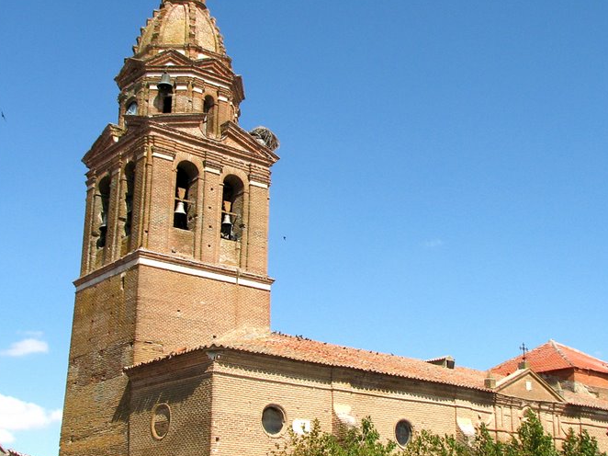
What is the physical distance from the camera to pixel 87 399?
32.3m

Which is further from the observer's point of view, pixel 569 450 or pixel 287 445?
pixel 569 450

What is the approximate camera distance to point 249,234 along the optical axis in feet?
114

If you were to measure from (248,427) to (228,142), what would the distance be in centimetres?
1214

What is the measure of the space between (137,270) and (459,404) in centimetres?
1260

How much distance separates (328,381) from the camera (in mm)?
29798

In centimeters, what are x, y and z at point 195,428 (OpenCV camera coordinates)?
(-323, 597, 2740)

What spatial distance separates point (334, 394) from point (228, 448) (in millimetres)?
4465

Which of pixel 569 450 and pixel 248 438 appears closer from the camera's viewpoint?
pixel 248 438

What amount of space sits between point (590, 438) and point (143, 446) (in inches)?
687

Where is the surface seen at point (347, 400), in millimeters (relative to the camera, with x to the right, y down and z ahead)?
(1442, 5689, 30152)

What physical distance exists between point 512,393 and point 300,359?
10775 mm

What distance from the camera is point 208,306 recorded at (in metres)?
32.8

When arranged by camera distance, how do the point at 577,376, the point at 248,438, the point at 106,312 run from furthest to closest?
1. the point at 577,376
2. the point at 106,312
3. the point at 248,438

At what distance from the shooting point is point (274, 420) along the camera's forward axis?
93.2 ft

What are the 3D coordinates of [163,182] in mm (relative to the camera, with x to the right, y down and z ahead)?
(-5072, -1638, 33298)

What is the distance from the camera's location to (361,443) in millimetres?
28674

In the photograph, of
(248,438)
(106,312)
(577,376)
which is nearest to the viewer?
(248,438)

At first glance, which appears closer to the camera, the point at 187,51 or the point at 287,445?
the point at 287,445

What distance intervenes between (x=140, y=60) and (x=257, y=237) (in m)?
8.50

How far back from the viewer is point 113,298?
107 ft

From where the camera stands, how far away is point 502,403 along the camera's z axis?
3499 cm

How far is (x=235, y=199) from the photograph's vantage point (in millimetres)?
35354
